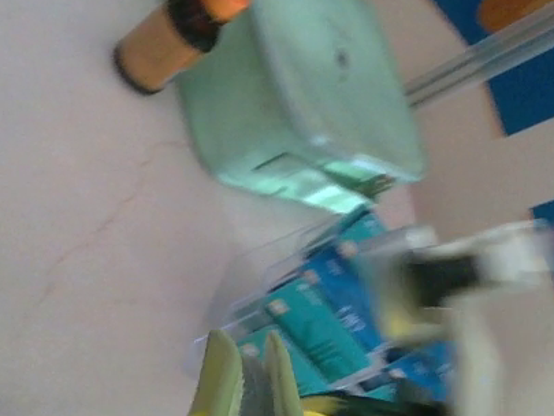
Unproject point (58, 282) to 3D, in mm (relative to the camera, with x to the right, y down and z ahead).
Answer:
(-116, 39, 276)

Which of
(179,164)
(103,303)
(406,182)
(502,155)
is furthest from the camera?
(502,155)

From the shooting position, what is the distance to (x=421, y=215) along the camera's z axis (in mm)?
841

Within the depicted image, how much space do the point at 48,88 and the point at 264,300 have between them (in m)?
0.185

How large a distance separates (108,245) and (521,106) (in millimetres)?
676

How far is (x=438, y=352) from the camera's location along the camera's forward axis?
1.284ft

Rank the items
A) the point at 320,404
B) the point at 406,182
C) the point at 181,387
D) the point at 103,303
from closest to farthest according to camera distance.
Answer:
1. the point at 320,404
2. the point at 103,303
3. the point at 181,387
4. the point at 406,182

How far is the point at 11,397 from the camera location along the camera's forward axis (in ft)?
0.769

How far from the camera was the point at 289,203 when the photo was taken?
1.624 ft

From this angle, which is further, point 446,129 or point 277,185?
point 446,129

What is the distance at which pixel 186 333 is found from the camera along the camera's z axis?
1.102ft

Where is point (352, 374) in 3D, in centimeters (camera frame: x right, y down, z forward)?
(5.2, 11.5, 36.9)

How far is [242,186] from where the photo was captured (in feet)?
1.434

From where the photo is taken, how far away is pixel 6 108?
0.292m

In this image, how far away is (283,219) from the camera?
478 millimetres

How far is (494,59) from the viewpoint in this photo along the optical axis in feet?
2.667

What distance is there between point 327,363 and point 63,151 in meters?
0.216

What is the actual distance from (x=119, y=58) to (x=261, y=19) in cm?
10.2

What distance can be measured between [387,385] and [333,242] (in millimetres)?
113

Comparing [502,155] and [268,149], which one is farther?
[502,155]

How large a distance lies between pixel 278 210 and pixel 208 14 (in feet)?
0.618

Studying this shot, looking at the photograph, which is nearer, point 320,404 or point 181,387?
point 320,404

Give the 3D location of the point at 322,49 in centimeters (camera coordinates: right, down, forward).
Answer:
(3.7, -13.2, 46.1)
